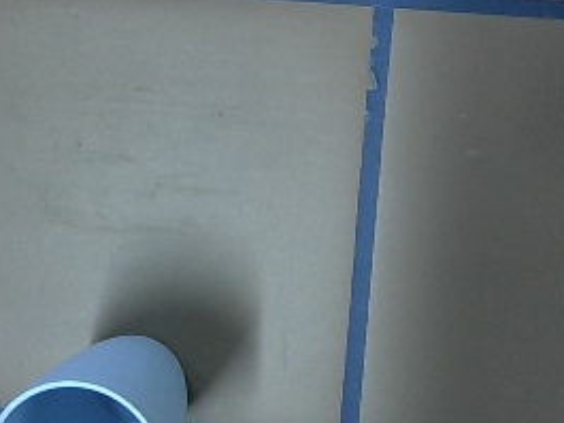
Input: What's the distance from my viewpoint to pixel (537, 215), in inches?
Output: 19.6 inches.
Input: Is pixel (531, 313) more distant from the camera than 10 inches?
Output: Yes.
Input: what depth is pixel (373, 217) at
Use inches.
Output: 20.0 inches.
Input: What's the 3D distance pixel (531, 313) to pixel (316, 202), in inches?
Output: 4.9 inches.
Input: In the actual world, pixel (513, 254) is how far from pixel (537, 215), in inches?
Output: 0.9 inches.
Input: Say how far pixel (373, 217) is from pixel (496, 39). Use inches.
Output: 4.3 inches.
